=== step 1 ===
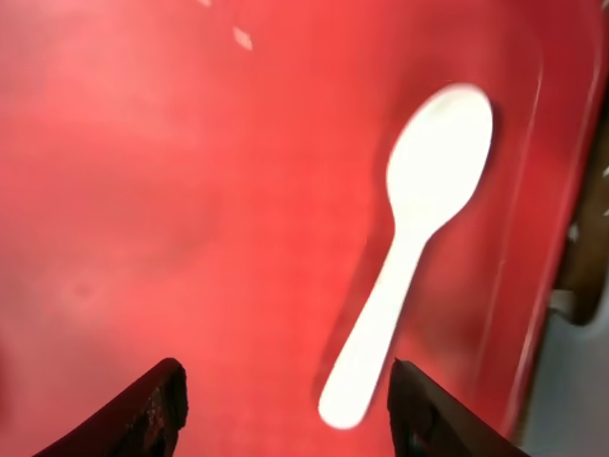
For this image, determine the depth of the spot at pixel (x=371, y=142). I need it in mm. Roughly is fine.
About 165 mm.
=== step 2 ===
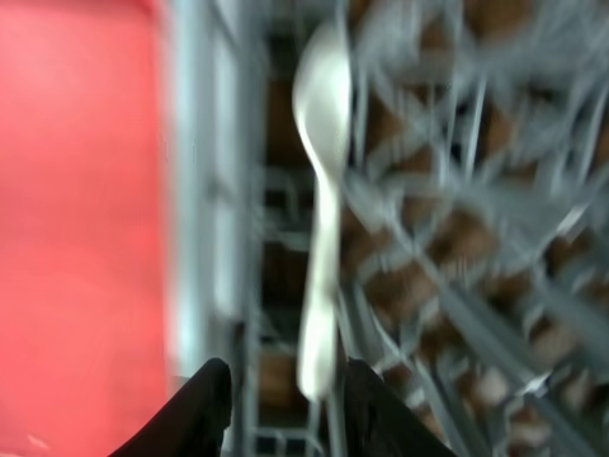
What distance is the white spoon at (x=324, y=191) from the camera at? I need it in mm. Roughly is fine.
About 175 mm.
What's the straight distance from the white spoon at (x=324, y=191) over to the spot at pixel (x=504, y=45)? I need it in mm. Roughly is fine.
About 105 mm.
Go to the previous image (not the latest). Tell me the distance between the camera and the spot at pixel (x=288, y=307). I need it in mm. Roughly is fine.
About 192 mm.
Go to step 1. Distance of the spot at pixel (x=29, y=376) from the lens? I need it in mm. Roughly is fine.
About 224 mm.
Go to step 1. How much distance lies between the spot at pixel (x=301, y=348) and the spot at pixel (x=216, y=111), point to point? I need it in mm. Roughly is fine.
About 115 mm.
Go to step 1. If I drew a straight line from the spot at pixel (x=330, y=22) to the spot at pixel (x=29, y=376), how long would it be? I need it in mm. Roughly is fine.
About 241 mm.
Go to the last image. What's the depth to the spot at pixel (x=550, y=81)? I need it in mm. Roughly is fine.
About 188 mm.
